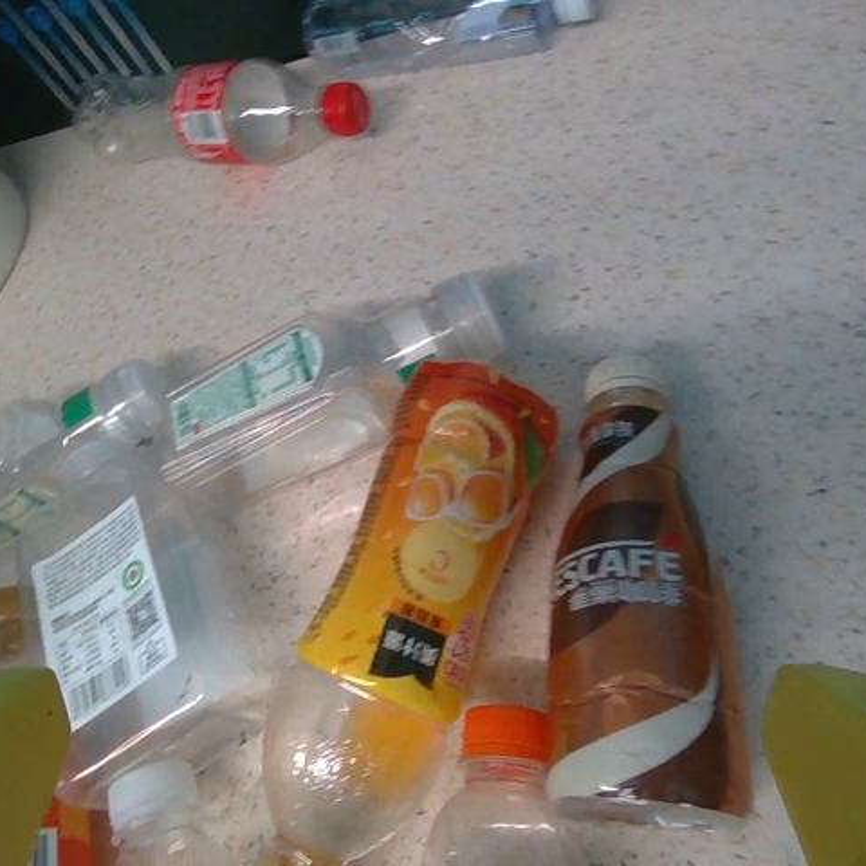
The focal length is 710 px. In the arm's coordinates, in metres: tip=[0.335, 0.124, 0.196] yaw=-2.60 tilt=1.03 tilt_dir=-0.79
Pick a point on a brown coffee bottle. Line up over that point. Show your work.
Brown coffee bottle: pixel (634, 616)
Spot straight below the gripper: (578, 776)
Error right in the picture ≈ 0.022 m
Error up in the picture ≈ 0.042 m
Picture right, in the arm's axes = (cos(yaw), sin(yaw)) = (cos(-2.60), sin(-2.60)) = (-0.857, -0.516)
Picture up, in the arm's axes = (-sin(yaw), cos(yaw)) = (0.516, -0.857)
Move = error right · picture right + error up · picture up = 0.022 · (-0.857, -0.516) + 0.042 · (0.516, -0.857) = (0.003, -0.047) m
New position = tip + move = (0.335, 0.124) + (0.003, -0.047) = (0.338, 0.077) m
Length of the move = √(0.003² + (-0.047)²) = 0.047 m
Lined up before the move (within 0.02 m)? 0.047 ≥ 0.02, so no
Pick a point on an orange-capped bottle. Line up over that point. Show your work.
Orange-capped bottle: pixel (506, 794)
Spot straight below the gripper: (578, 776)
Error right in the picture ≈ -0.029 m
Error up in the picture ≈ -0.001 m
Picture right, in the arm's axes = (cos(yaw), sin(yaw)) = (cos(-2.60), sin(-2.60)) = (-0.857, -0.516)
Picture up, in the arm's axes = (-sin(yaw), cos(yaw)) = (0.516, -0.857)
Move = error right · picture right + error up · picture up = -0.029 · (-0.857, -0.516) + (-0.001) · (0.516, -0.857) = (0.024, 0.016) m
New position = tip + move = (0.335, 0.124) + (0.024, 0.016) = (0.359, 0.140) m
Length of the move = √(0.024² + 0.016²) = 0.029 m
Lined up before the move (within 0.02 m)? 0.029 ≥ 0.02, so no
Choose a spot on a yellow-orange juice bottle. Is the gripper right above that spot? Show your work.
Yellow-orange juice bottle: pixel (444, 543)
Spot straight below the gripper: (578, 776)
Error right in the picture ≈ -0.037 m
Error up in the picture ≈ 0.075 m
Picture right, in the arm's axes = (cos(yaw), sin(yaw)) = (cos(-2.60), sin(-2.60)) = (-0.857, -0.516)
Picture up, in the arm's axes = (-sin(yaw), cos(yaw)) = (0.516, -0.857)
Move = error right · picture right + error up · picture up = -0.037 · (-0.857, -0.516) + 0.075 · (0.516, -0.857) = (0.070, -0.045) m
New position = tip + move = (0.335, 0.124) + (0.070, -0.045) = (0.405, 0.079) m
Length of the move = √(0.070² + (-0.045)²) = 0.083 m
Lined up (within 0.02 m)? 0.083 ≥ 0.02, so no
